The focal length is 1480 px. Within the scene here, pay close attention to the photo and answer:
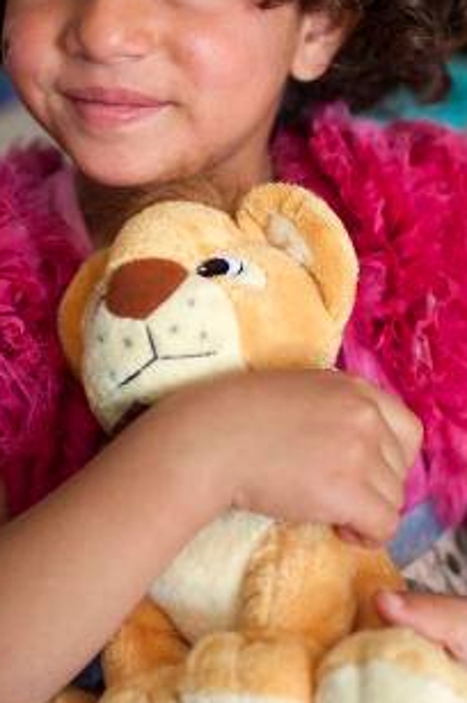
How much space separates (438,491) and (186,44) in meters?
0.29

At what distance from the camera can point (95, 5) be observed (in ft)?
2.44

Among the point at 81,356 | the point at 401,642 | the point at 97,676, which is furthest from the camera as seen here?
the point at 97,676

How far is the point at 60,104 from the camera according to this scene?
2.55 ft

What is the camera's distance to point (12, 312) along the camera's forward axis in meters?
0.77

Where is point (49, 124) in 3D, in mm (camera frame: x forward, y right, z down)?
(791, -100, -122)

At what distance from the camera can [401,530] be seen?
0.86 m

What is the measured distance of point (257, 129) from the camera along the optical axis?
87cm

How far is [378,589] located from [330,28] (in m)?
0.38

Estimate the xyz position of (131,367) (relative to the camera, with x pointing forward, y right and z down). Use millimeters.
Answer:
(638, -44, 7)

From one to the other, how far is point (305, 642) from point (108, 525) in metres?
0.10

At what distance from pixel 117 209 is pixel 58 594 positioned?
10.7 inches

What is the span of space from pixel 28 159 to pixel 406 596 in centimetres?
41

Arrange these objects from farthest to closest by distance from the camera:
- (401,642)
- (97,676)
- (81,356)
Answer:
(97,676)
(81,356)
(401,642)

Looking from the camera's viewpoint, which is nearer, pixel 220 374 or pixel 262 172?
pixel 220 374

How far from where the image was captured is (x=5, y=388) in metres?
0.76

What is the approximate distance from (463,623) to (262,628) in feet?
0.34

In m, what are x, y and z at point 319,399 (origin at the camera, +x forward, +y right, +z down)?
(0.67, 0.04, 0.02)

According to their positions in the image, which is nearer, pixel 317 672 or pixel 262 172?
pixel 317 672

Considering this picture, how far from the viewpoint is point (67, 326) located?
0.69 metres

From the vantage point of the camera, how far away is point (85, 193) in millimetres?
879

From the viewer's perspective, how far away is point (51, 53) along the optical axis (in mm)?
769
